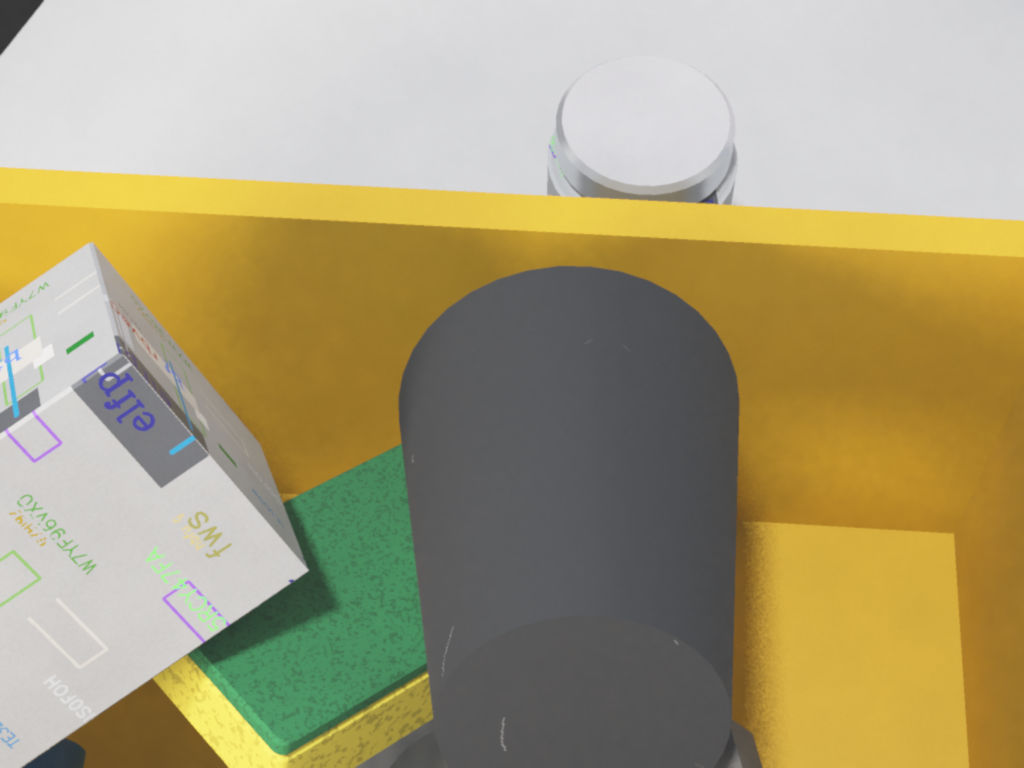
What's the additional depth of the spot at <66, 745> compared with the cup at <574, 523>? Tell me briefly.
Something like 16.2 cm.
Report the depth value at the spot at <133, 131>. Answer in a sentence.
It's roughly 72.7 cm from the lens.
How far is the spot at <133, 131> away from the cup at <574, 523>? Tell me briefly.
Around 40.9 cm, point to point.
Camera-to-spot at <652, 611> range? Tell me briefly.
Around 36.5 cm.
